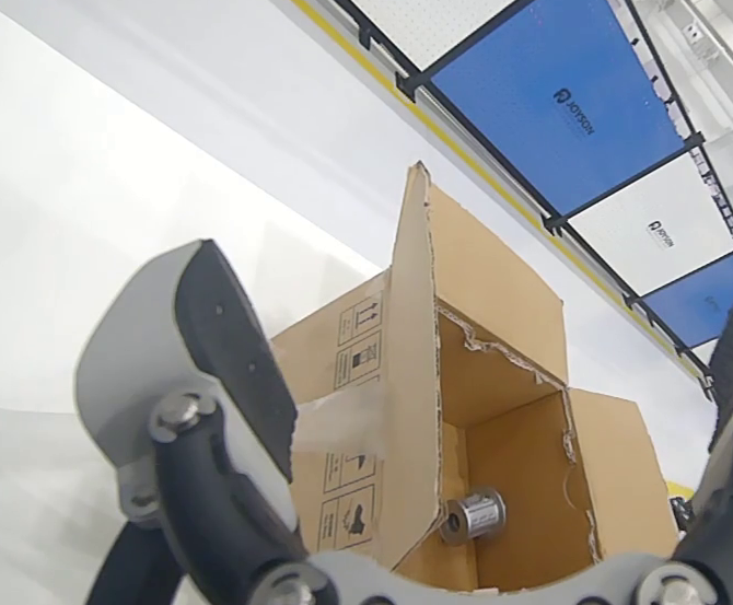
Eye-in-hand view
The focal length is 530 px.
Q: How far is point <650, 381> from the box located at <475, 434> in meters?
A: 3.55 m
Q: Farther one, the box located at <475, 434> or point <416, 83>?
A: point <416, 83>
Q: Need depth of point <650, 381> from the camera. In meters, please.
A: 3.60 m
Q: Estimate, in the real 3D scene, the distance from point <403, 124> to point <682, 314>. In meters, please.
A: 3.01 m
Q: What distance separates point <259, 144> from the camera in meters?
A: 1.65 m
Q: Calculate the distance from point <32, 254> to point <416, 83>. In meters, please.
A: 2.40 m
